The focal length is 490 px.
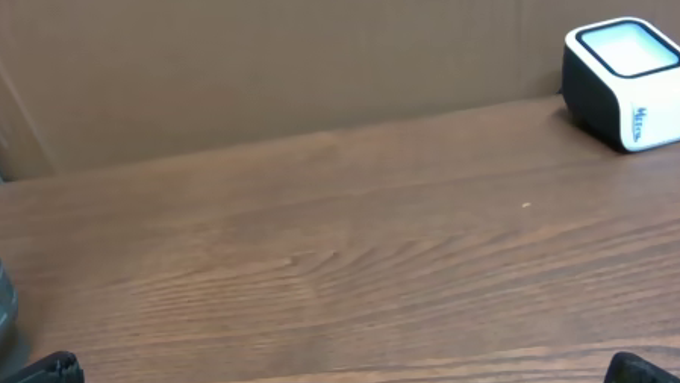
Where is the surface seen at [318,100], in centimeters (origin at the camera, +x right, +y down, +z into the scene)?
(-2.7, -11.4, 62.7)

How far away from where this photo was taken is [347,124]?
63.9 cm

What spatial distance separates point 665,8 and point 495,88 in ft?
0.64

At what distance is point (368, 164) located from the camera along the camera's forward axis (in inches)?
20.85

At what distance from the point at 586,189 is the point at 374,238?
186 mm

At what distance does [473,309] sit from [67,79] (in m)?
0.58

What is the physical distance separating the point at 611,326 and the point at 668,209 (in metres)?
0.14

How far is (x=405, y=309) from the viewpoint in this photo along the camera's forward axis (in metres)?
0.34

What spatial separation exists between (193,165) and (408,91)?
28.1cm

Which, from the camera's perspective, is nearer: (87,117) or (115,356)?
(115,356)

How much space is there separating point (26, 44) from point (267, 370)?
548mm

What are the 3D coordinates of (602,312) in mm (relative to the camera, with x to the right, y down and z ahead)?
(164, 76, 306)

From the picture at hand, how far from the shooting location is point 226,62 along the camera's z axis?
610 mm

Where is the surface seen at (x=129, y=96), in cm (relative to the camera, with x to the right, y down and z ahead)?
(-27.5, -12.4, 64.1)

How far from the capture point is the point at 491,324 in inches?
12.39

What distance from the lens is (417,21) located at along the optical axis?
571mm

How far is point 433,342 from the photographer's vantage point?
1.015 feet

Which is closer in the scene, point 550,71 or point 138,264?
point 138,264

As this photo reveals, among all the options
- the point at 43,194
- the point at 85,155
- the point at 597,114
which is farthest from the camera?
the point at 85,155

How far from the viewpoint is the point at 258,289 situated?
0.39 meters

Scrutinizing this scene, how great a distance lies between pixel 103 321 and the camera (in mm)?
386

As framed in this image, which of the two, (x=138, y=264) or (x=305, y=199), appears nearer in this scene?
(x=138, y=264)

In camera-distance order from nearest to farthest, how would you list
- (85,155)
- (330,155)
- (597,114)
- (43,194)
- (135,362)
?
(135,362), (597,114), (330,155), (43,194), (85,155)
